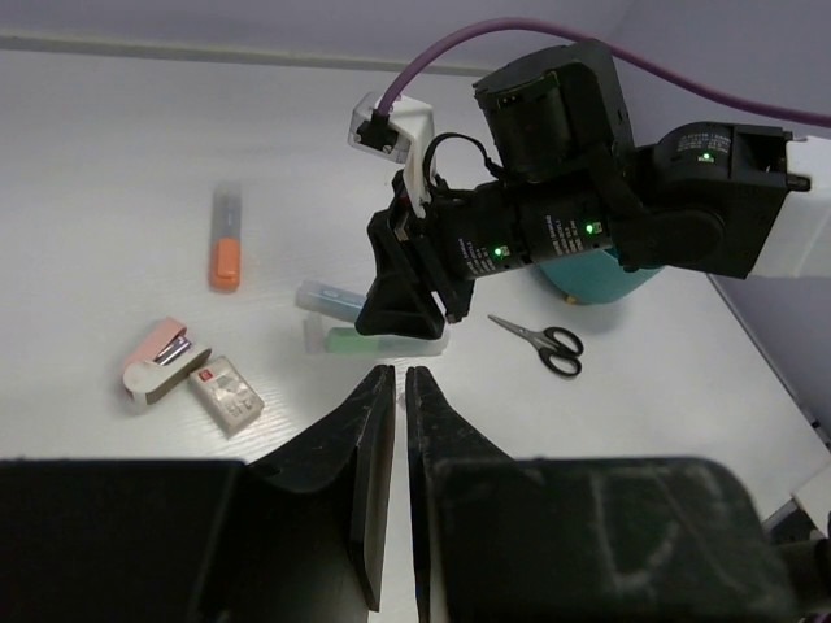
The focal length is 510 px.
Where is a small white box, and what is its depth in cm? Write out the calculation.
Location: (235, 405)
Edge pixels: (206, 366), (249, 424)
Size in pixels = sqrt((249 - 206)^2 + (424 - 366)^2) = 72 px
Physical size ≈ 5.5 cm
Depth = focal length * physical size / size in pixels = 510 * 5.5 / 72 = 39.0 cm
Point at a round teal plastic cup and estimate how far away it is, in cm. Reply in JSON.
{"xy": [592, 275], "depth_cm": 55.1}
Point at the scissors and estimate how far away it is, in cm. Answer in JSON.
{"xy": [547, 340], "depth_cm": 55.6}
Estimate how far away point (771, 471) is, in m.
0.596
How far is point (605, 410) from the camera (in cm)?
54.4
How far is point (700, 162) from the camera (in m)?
0.254
